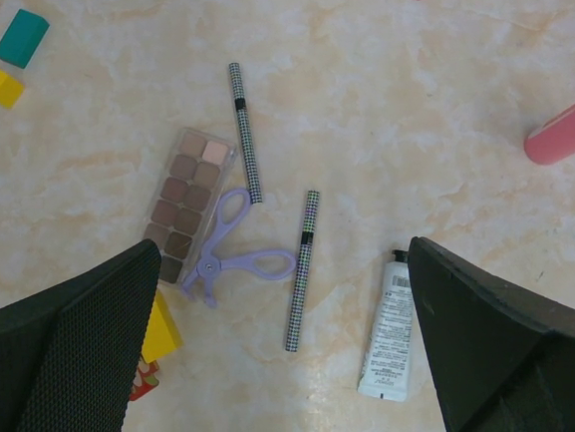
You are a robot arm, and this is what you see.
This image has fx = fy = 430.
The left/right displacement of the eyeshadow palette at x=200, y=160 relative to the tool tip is 7.1 cm left.
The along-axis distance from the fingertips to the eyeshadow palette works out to 17.9 cm.
